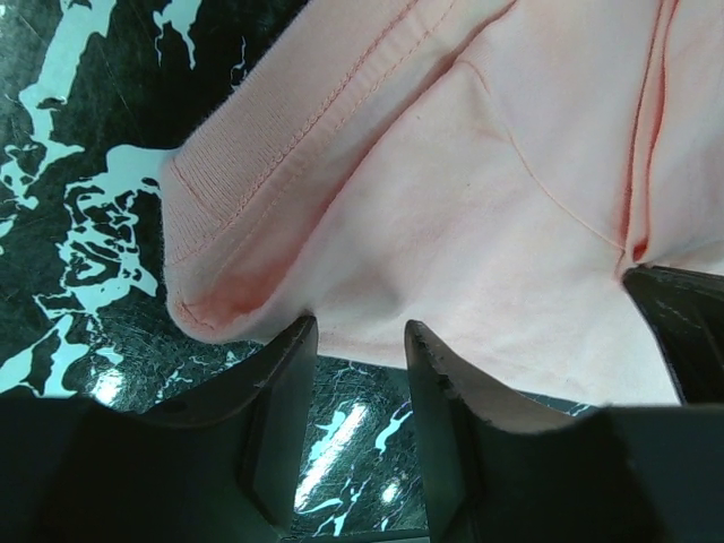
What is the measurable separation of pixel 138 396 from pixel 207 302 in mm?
40

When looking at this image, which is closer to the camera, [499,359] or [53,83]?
[53,83]

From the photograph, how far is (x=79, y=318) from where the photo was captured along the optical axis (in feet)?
0.386

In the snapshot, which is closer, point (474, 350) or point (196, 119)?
point (196, 119)

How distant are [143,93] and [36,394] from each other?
0.090m

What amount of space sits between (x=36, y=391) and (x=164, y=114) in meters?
0.087

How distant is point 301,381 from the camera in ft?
0.392

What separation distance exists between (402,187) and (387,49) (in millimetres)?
40

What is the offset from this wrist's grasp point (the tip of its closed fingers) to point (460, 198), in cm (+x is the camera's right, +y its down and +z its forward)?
(3.5, -4.6, 0.3)

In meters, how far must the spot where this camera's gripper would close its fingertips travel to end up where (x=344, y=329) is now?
0.011

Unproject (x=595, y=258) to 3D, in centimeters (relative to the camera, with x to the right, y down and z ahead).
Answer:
(10.5, -0.8, 19.9)

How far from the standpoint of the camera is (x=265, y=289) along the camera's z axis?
136 millimetres

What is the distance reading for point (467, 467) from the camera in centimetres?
6.3

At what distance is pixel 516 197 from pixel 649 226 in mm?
82

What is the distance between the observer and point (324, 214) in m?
0.134

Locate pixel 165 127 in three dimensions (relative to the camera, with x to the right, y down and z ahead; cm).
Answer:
(-4.7, -3.5, 10.3)

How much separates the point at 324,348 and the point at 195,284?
5.5 centimetres

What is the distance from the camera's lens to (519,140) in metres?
0.149

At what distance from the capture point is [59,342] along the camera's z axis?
4.68 inches

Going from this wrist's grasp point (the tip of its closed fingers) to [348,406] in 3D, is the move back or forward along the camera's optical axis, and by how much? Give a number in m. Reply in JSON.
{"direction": "forward", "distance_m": 0.036}

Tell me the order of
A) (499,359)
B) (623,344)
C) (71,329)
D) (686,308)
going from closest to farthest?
1. (71,329)
2. (686,308)
3. (499,359)
4. (623,344)

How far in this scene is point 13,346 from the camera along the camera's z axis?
11.4cm

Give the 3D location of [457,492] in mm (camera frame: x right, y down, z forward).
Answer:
(15, 34, 68)

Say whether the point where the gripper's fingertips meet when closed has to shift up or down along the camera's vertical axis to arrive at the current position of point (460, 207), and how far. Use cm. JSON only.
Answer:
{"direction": "up", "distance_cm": 4.3}

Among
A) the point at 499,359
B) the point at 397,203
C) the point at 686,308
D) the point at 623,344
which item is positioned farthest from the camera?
the point at 623,344

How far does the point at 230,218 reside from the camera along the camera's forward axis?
0.121m
